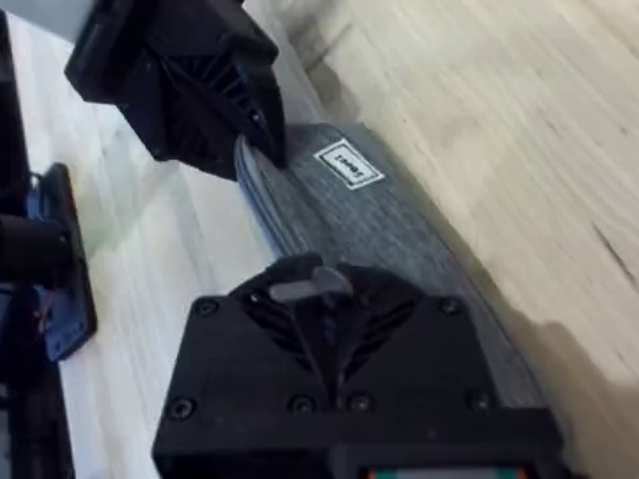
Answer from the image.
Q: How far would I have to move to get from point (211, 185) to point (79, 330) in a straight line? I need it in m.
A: 0.192
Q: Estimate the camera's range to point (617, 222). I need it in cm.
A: 21.8
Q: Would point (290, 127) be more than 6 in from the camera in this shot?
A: Yes.
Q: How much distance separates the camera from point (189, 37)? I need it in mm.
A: 245
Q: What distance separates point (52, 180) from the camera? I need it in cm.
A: 52.0
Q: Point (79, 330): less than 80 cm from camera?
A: Yes.
